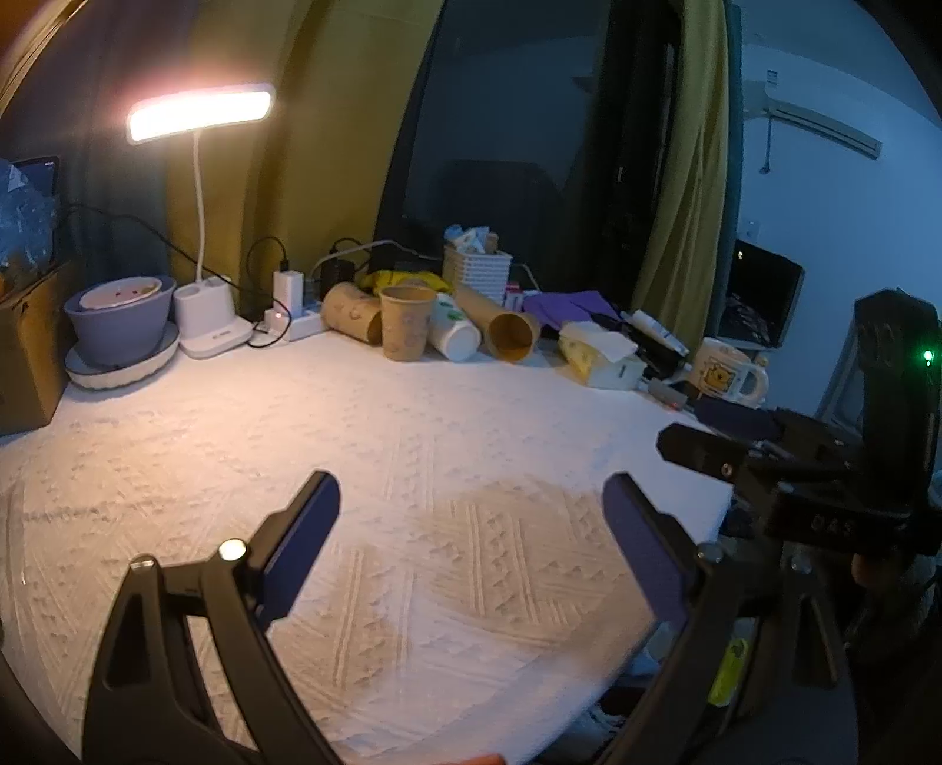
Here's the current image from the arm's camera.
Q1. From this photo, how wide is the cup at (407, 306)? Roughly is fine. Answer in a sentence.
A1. I'd estimate 2 inches.

